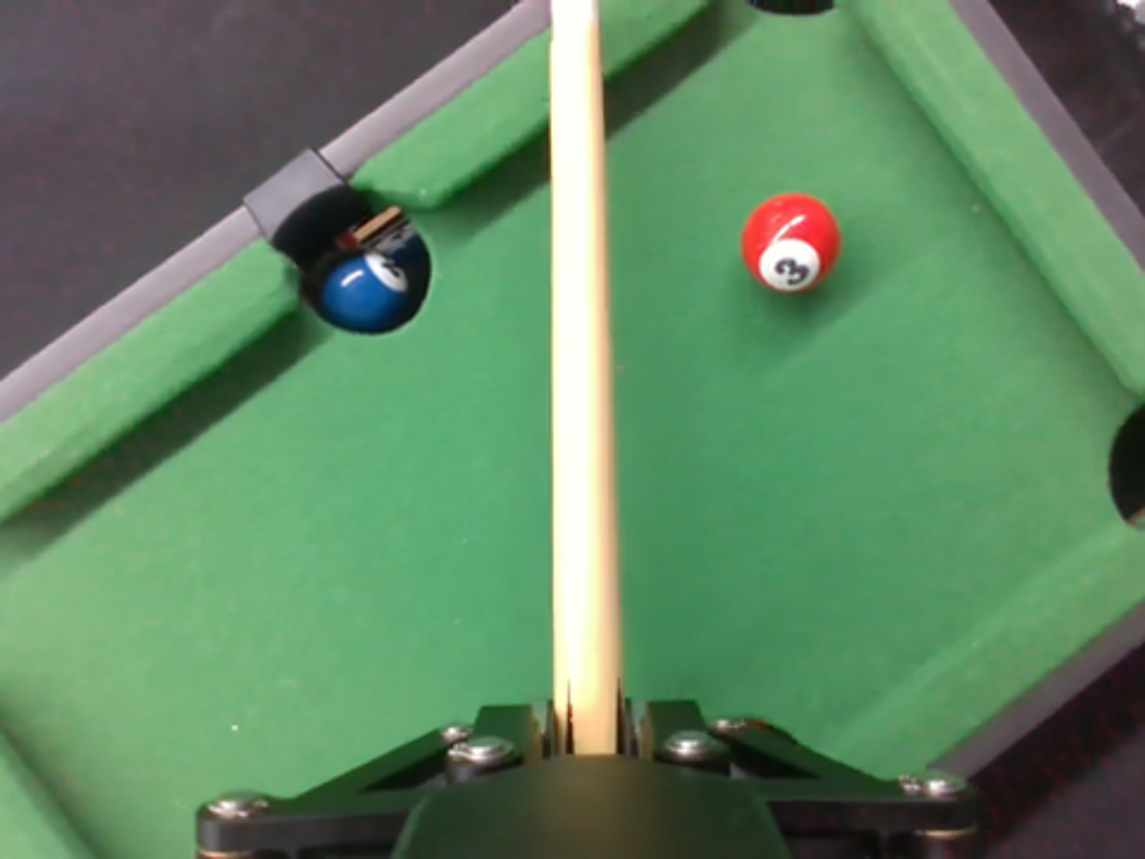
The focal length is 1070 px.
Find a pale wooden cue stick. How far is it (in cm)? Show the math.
Pixel: (583, 359)
Opposite edges: (551, 378), (610, 378)
Span in the image = 610 - 551 = 59 px
True span ~ 1.1 cm
Depth = focal length * true span / span in the image = 1070 * 1.1 / 59 = 19.9 cm
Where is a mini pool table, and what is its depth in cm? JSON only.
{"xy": [244, 549], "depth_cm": 29.1}
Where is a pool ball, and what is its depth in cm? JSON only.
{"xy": [790, 242], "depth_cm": 27.4}
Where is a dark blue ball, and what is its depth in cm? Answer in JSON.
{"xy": [366, 280], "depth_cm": 29.7}
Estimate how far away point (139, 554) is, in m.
0.29
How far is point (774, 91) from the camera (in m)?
0.30
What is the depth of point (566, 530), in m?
0.18
